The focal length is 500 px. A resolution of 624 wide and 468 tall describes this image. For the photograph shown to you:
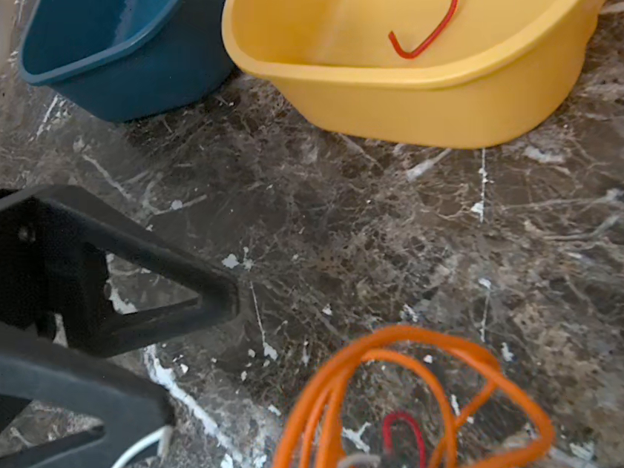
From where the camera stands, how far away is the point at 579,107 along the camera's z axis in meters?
0.210

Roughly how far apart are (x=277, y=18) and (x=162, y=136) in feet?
0.399

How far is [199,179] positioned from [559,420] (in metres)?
0.224

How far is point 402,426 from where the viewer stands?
193mm

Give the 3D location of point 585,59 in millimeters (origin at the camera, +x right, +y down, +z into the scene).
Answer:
(116, -69, 217)

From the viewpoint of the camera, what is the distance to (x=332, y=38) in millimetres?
288

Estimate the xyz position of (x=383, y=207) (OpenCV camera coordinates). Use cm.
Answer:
(3.4, -1.1, 23.6)

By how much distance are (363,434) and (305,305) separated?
0.203 ft

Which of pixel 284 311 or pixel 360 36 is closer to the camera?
pixel 284 311

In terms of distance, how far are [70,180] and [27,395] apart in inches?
11.81

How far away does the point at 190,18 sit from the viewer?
28.0cm

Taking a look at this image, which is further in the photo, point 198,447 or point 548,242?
point 198,447

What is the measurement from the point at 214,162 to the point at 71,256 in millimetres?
136

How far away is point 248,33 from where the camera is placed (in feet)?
0.801

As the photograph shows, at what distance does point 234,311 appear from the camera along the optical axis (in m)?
0.180

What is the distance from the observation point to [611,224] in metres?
0.187

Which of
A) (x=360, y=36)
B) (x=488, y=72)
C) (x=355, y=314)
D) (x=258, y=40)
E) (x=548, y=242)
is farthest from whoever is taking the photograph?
(x=360, y=36)

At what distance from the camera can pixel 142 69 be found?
0.967ft

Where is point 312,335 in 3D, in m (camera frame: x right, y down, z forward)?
(0.000, 0.044, 0.228)

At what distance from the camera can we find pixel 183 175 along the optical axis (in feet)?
1.032

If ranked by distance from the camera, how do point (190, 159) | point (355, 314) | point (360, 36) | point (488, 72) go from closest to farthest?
point (488, 72), point (355, 314), point (360, 36), point (190, 159)

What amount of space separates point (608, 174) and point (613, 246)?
0.028 m

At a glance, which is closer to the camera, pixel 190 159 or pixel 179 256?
pixel 179 256
